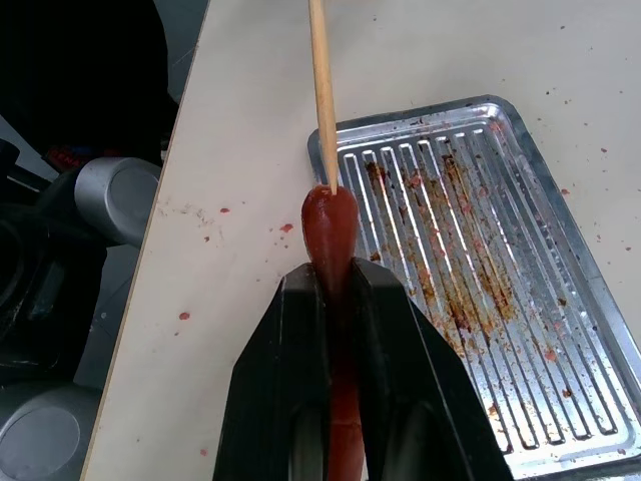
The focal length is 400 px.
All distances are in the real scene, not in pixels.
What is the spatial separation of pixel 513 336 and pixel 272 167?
186mm

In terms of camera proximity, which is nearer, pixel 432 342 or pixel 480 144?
pixel 432 342

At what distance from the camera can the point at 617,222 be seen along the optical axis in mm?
247

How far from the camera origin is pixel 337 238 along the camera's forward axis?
9.4 centimetres

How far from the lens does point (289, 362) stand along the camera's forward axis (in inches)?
2.48

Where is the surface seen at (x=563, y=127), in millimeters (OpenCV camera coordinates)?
(176, -78, 276)

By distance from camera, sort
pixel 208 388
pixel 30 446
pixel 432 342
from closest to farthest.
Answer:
1. pixel 432 342
2. pixel 208 388
3. pixel 30 446

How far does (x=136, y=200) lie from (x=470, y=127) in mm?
364

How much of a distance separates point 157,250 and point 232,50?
0.602ft

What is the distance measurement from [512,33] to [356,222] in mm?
306

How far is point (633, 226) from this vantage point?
9.64 inches

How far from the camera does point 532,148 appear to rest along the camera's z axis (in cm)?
26.0

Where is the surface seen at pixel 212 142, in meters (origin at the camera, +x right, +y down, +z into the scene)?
(-0.075, -0.071, 0.293)

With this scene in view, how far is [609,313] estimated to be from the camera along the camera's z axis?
219mm

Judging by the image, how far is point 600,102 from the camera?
28.2 cm

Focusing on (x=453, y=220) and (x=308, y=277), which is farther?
(x=453, y=220)

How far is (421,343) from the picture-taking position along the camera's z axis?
2.60 inches

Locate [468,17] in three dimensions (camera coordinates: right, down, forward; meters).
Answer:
(0.128, -0.183, 0.324)

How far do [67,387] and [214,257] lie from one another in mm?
249

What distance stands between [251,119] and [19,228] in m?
0.259

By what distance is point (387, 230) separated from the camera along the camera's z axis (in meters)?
0.252

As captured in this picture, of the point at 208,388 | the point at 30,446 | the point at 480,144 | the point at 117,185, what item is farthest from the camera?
the point at 117,185
